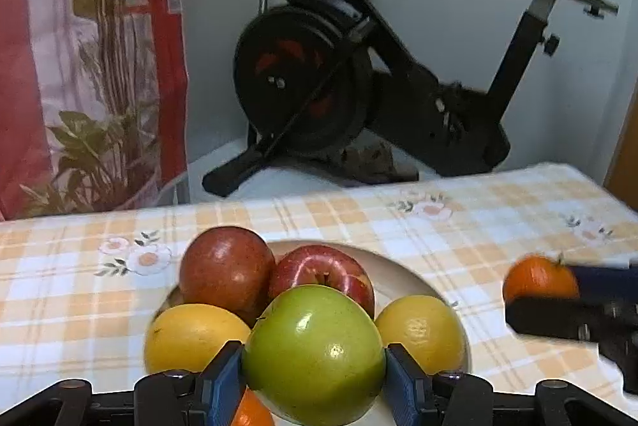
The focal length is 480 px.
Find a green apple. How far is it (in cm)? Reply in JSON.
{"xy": [312, 353], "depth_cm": 12.6}
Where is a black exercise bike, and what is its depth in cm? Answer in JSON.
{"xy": [309, 88], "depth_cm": 130.4}
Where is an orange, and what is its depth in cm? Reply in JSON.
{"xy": [536, 275], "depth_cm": 18.7}
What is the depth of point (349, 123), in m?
1.320
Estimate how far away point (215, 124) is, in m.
1.563
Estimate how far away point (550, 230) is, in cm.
43.7
